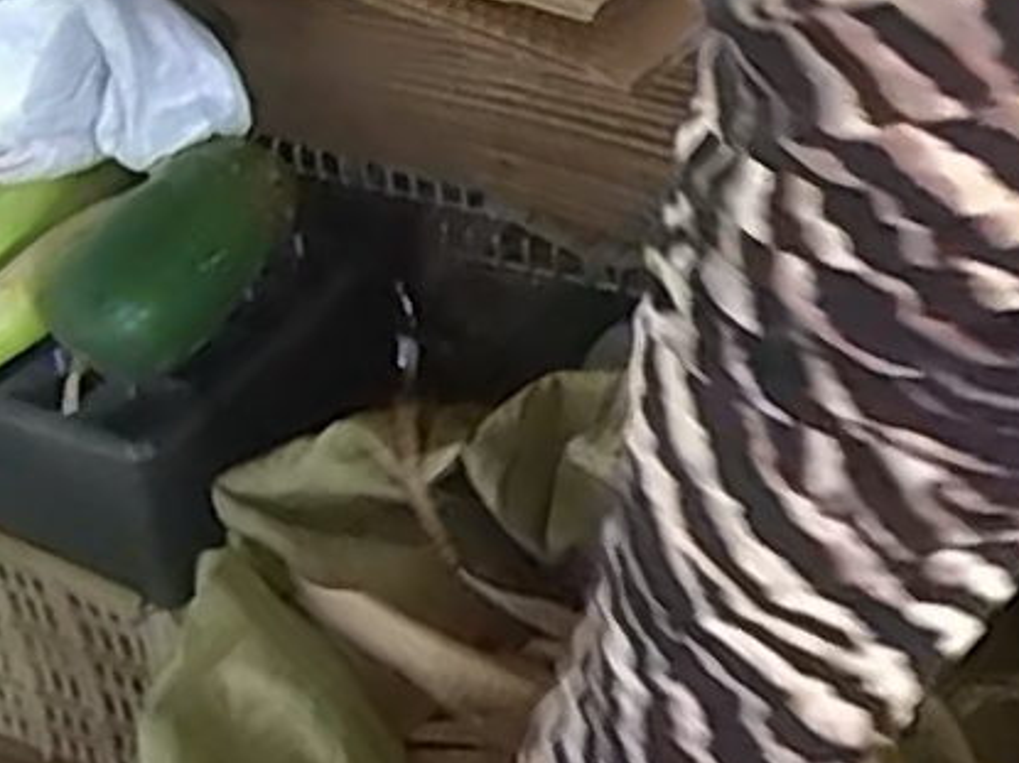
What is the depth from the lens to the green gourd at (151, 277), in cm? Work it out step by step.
Opposite edges: (278, 156), (73, 361)
Actual span across the view ≈ 19.3 cm
Apparent span = √((278 - 73)² + (361 - 156)²) = 290 px
Focal length ≈ 1450 px
Distance from the camera = focal length × actual span / apparent span = 1450 × 19.3 / 290 = 96.5 cm
